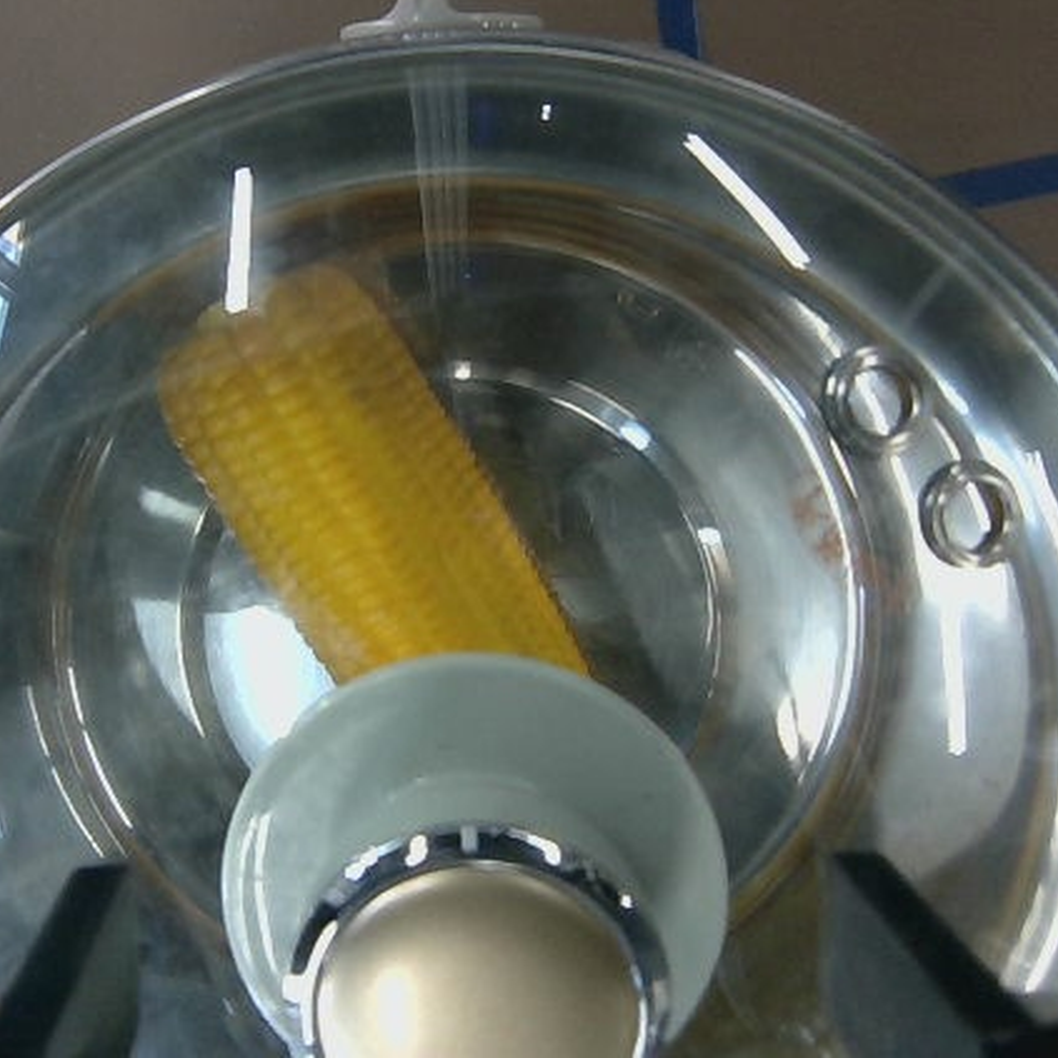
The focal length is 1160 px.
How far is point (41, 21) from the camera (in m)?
0.307
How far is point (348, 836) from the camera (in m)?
0.148
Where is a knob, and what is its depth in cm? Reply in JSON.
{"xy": [476, 986], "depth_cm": 13.5}
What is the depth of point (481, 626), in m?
0.233
